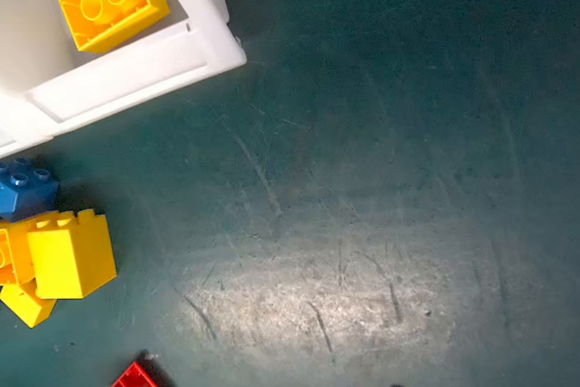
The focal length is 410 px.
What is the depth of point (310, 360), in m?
0.23
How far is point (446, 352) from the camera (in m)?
0.21
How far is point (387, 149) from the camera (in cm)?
19.8
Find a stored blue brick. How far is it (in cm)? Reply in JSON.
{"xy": [15, 190], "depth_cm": 23.7}
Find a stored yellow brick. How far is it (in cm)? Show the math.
Pixel: (68, 241)
Edge pixels: (63, 212), (80, 297)
Apparent span = √((80 - 63)² + (297 - 212)²) = 87 px
Real span ≈ 4.7 cm
Distance from the camera = focal length × real span / apparent span = 410 × 4.7 / 87 = 22.1 cm
